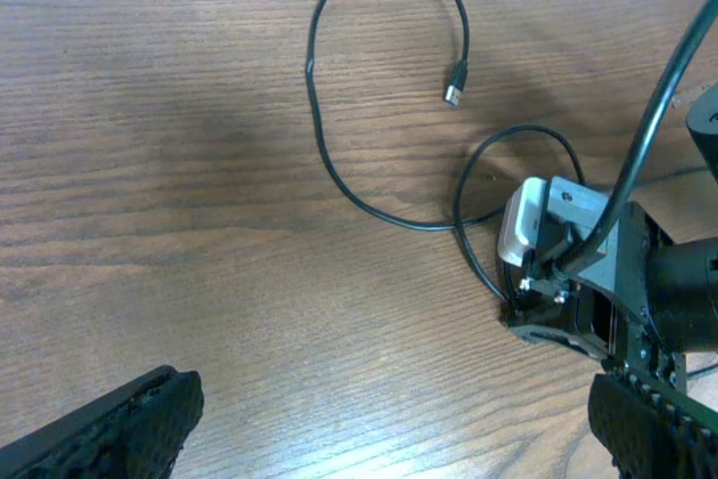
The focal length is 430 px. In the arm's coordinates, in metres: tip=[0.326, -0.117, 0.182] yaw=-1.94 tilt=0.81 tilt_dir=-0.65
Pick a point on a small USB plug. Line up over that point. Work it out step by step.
Small USB plug: pixel (459, 73)
Going straight down, the gripper lands at: (310, 384)
Offset right in the image ≈ 0.101 m
Offset up in the image ≈ 0.242 m
Image right, in the arm's axes = (cos(yaw), sin(yaw)) = (cos(-1.94), sin(-1.94)) = (-0.361, -0.933)
Image up, in the arm's axes = (-sin(yaw), cos(yaw)) = (0.933, -0.361)
Move = offset right × image right + offset up × image up = 0.101 × (-0.361, -0.933) + 0.242 × (0.933, -0.361) = (0.189, -0.182) m
New position = tip + move = (0.326, -0.117) + (0.189, -0.182) = (0.515, -0.299) m
Distance to move = √(0.189² + (-0.182)²) = 0.262 m
Lined up to begin with (within 0.02 m)? 0.262 ≥ 0.02, so no
